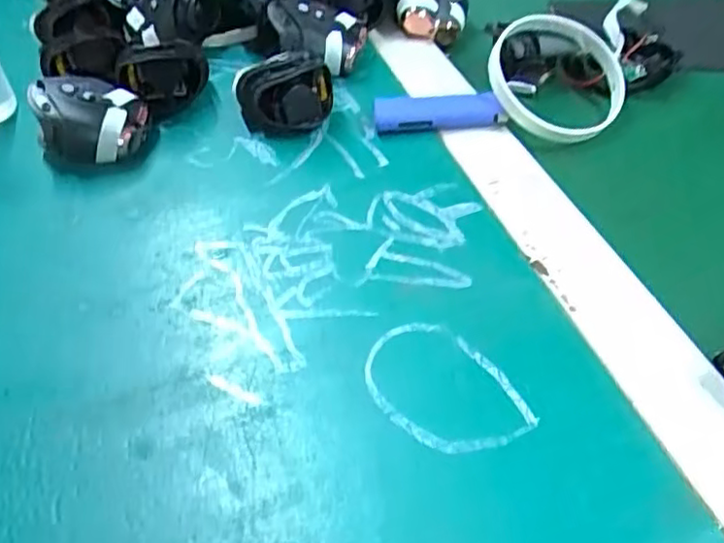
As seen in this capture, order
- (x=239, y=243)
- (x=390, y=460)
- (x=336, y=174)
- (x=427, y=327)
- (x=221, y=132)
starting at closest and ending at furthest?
(x=390, y=460) < (x=427, y=327) < (x=239, y=243) < (x=336, y=174) < (x=221, y=132)

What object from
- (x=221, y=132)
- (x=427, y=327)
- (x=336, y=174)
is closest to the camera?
(x=427, y=327)

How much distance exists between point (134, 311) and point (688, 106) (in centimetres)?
34.7

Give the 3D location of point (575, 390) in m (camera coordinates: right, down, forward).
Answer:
(0.082, 0.046, 0.263)

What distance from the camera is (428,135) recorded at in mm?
390

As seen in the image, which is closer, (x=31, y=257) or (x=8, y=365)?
(x=8, y=365)

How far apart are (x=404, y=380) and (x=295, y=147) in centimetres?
17.3

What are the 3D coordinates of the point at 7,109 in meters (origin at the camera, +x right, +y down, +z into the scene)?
(-0.229, -0.105, 0.439)

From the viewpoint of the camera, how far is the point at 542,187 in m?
0.35

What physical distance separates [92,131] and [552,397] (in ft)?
0.93

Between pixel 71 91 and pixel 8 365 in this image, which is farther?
pixel 71 91

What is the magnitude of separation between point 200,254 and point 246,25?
224mm

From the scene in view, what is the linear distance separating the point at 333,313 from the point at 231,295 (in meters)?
0.05

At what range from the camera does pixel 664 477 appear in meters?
0.24

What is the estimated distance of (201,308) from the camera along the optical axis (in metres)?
0.31

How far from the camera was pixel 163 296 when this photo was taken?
1.032 feet

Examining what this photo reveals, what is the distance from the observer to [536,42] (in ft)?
1.41

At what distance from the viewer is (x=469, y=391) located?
0.872 feet

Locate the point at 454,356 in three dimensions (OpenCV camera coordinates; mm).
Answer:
(38, 35, 278)

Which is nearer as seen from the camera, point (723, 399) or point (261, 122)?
point (723, 399)

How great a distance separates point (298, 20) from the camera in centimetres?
44.2

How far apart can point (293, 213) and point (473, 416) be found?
5.75 inches

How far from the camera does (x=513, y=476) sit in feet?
0.79
